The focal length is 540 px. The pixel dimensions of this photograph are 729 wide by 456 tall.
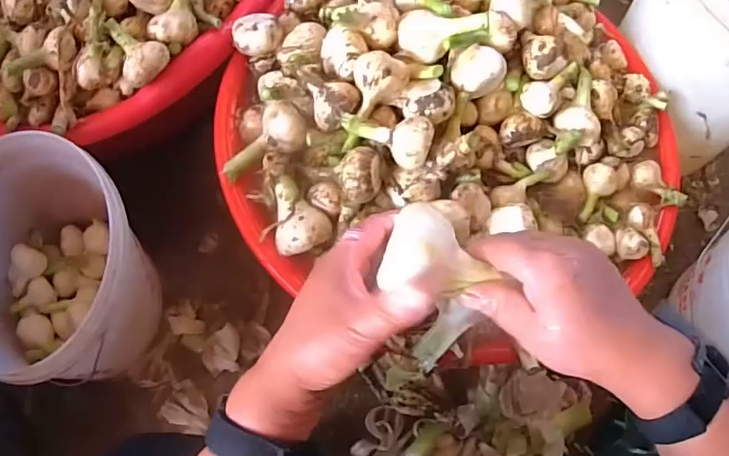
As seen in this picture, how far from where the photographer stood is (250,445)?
270 mm

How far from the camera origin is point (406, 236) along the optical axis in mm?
284

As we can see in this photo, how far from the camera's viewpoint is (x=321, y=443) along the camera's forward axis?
629 mm

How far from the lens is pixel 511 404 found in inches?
26.23

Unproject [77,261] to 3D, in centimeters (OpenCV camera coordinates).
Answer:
(-40.8, 5.3, 68.7)

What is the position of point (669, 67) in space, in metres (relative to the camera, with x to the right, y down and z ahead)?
(0.424, -0.223, 0.646)

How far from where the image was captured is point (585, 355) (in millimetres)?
261

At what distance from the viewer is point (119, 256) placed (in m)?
0.495

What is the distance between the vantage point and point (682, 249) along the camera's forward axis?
796mm

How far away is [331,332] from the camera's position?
27.9cm

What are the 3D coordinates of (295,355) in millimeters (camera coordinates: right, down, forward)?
(-37, 68, 283)

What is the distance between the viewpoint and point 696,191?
84.2 centimetres
